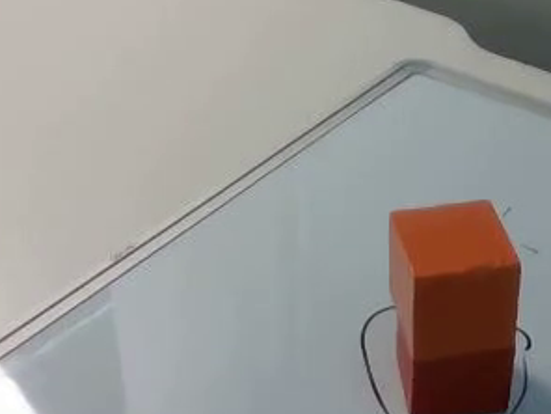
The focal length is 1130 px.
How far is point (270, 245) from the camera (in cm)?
67.5
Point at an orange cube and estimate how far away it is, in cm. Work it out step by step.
Position in the image: (453, 258)
Edge pixels: (399, 316), (516, 303)
Size in pixels = √((516 - 399)² + (316 - 303)²) = 118 px
Actual size ≈ 5.4 cm
Depth = focal length · actual size / size in pixels = 1130 · 5.4 / 118 = 51.7 cm
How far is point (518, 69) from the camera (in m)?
0.85
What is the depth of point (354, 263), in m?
0.66
